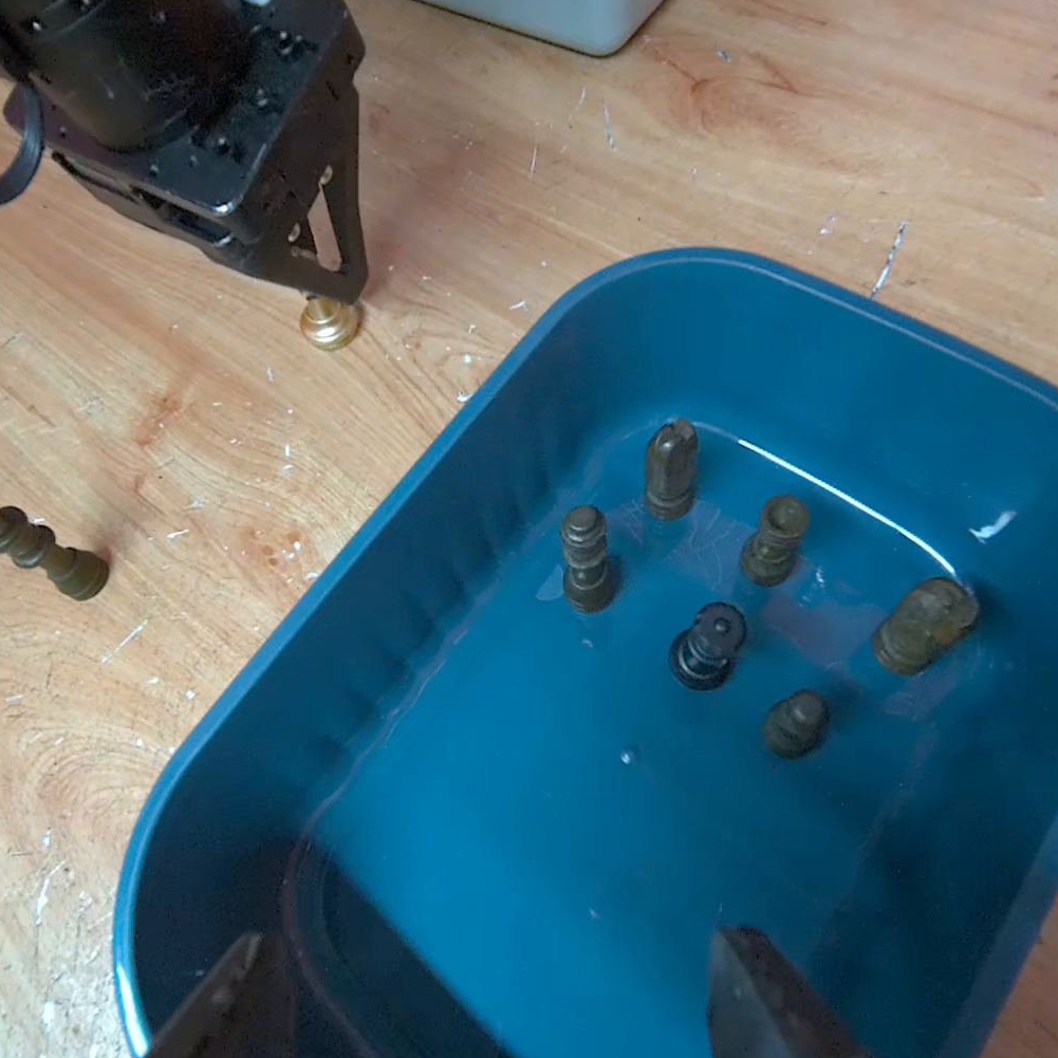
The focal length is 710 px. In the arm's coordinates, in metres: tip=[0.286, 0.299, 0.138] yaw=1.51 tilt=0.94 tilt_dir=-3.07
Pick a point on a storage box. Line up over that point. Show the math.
Storage box: at (1042, 429)
Spot straight below the gripper: (572, 956)
Error right in the picture ≈ 0.127 m
Error up in the picture ≈ 0.114 m
Picture right, in the arm's axes = (cos(yaw), sin(yaw)) = (cos(1.51), sin(1.51)) = (0.061, 0.998)
Picture up, in the arm's axes = (-sin(yaw), cos(yaw)) = (-0.998, 0.061)
Move = error right × picture right + error up × picture up = 0.127 × (0.061, 0.998) + 0.114 × (-0.998, 0.061) = (-0.106, 0.134) m
Goal = tip + move = (0.286, 0.299) + (-0.106, 0.134) = (0.180, 0.433) m
Distance to move = √((-0.106)² + 0.134²) = 0.171 m
Lined up to begin with (within 0.02 m)? 0.171 ≥ 0.02, so no
